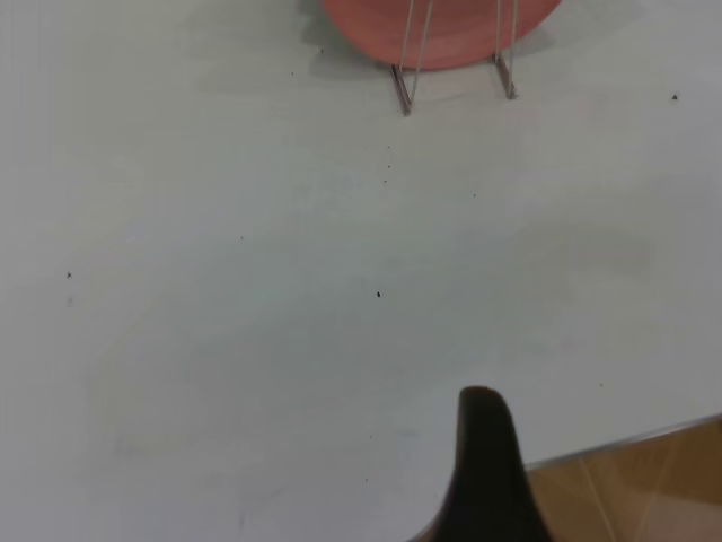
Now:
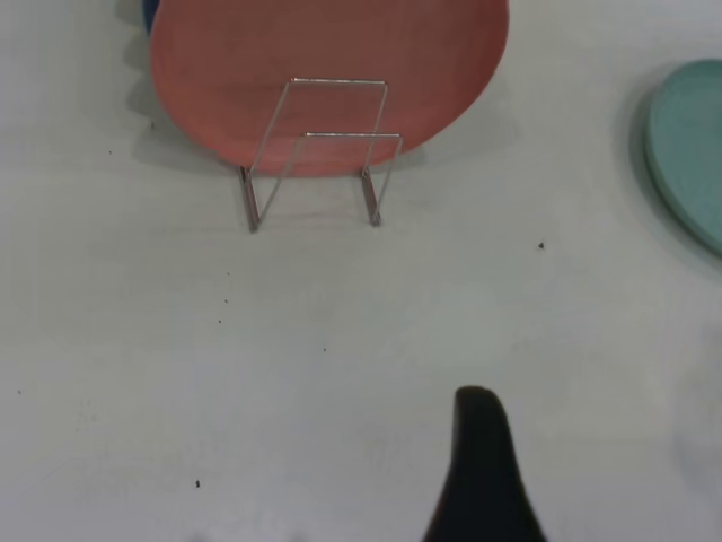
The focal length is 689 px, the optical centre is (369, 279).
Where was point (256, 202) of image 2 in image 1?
[407, 91]
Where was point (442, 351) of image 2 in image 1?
[582, 189]
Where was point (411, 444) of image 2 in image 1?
[558, 262]
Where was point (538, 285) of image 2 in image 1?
[673, 128]
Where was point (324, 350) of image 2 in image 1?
[473, 196]
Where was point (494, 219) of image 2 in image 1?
[623, 81]
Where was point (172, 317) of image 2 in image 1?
[348, 182]
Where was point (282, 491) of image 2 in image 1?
[448, 299]
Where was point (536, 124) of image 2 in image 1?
[658, 0]
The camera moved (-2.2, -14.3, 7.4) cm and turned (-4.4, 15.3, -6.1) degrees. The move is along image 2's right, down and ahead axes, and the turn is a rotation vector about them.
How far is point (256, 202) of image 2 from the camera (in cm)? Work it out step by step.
In image 1: (407, 91)
Lens distortion: small
With the camera's turn undone = (407, 91) rotated by (4.4, -15.3, 6.1) degrees = (244, 24)
Parallax in y = 24 - 202 = -178 px
Pixels from centre = 24 - 279 = -255 px
Depth = (focal length · move down - pixels from centre · move ahead) / parallax = (689 · (-14.3) - (-255) · 7.4) / (-178) = (-9852.7 - (-1887)) / (-178) = -7965.7 / (-178) = 44.8 cm
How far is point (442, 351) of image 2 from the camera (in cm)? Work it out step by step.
In image 1: (582, 189)
Lens distortion: small
With the camera's turn undone = (582, 189) rotated by (4.4, -15.3, 6.1) degrees = (404, 153)
Parallax in y = 153 - 351 = -198 px
Pixels from centre = 153 - 279 = -126 px
Depth = (focal length · move down - pixels from centre · move ahead) / parallax = (689 · (-14.3) - (-126) · 7.4) / (-198) = (-9852.7 - (-932.4)) / (-198) = -8920.3 / (-198) = 45.1 cm
